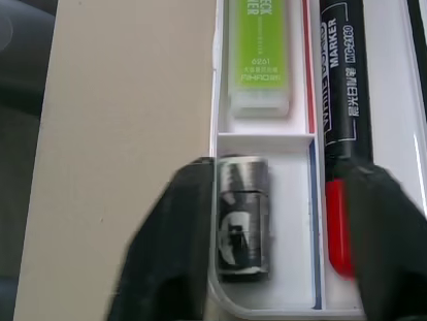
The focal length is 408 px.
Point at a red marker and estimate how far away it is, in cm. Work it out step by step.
Pixel: (344, 122)
Edge pixels: (324, 125), (371, 123)
Span in the image = sqrt((371 - 324)**2 + (125 - 123)**2) = 47 px
Actual span ~ 1.7 cm
Depth = focal length * actual span / span in the image = 408 * 1.7 / 47 = 14.8 cm
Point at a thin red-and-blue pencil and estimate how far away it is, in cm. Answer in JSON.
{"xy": [314, 211], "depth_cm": 14.8}
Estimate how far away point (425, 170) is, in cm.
15.2
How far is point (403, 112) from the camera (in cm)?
15.9
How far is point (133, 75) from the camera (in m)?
0.170
